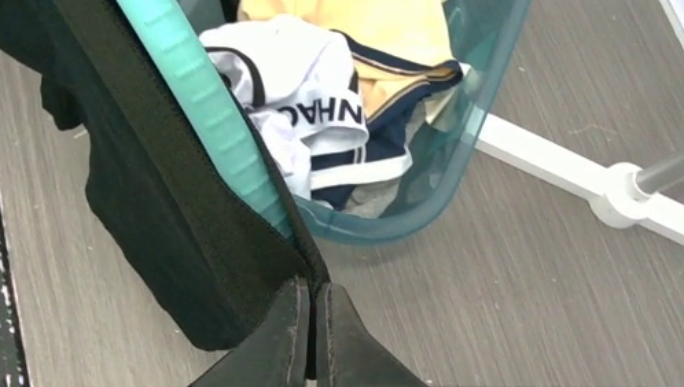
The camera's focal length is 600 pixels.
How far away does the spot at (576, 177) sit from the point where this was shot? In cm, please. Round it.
56 cm

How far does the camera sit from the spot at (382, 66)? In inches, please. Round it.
18 in

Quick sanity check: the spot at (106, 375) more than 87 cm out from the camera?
no

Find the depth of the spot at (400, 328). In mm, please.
486 mm

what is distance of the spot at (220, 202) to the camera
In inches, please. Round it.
5 in

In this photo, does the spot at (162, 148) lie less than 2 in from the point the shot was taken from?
no

